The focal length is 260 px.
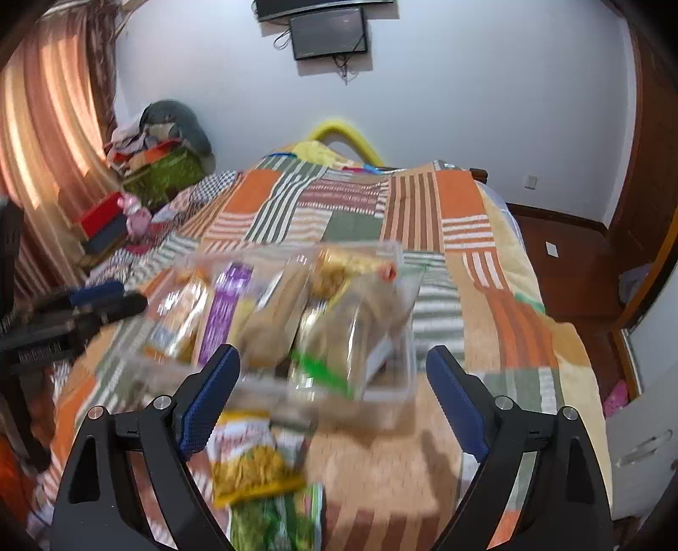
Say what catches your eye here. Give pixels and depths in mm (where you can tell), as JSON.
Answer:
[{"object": "yellow packet", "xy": [250, 462], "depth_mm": 152}, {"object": "clear bin", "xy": [398, 356]}]

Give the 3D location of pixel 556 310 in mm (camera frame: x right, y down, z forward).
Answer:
(1030, 130, 867)

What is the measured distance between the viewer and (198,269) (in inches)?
10.53

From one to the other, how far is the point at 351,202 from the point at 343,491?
1.754 ft

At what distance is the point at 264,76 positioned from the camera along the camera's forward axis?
45.01 inches

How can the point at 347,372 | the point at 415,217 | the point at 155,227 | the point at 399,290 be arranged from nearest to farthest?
the point at 347,372 → the point at 399,290 → the point at 415,217 → the point at 155,227

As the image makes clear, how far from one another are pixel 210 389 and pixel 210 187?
111.2cm

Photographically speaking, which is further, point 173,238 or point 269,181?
point 269,181

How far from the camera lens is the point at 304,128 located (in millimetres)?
1365

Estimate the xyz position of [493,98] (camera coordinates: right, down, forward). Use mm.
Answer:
(892, -1011, 972)

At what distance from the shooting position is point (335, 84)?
114.2cm

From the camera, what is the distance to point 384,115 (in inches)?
48.46

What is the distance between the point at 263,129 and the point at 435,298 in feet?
5.200

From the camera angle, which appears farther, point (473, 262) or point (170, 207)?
point (170, 207)

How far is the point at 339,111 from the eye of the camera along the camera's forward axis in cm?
126.0

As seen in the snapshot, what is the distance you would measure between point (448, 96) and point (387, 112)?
369mm

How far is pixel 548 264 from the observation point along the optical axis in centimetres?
106.2

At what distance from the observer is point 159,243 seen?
0.808 metres
